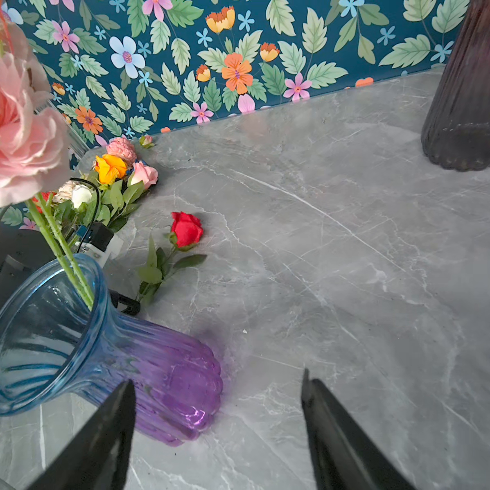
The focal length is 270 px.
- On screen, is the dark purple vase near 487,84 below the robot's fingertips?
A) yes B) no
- B) no
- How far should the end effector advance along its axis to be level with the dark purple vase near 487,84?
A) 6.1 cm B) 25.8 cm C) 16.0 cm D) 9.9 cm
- B) 25.8 cm
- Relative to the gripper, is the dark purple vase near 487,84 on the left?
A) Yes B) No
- B) No
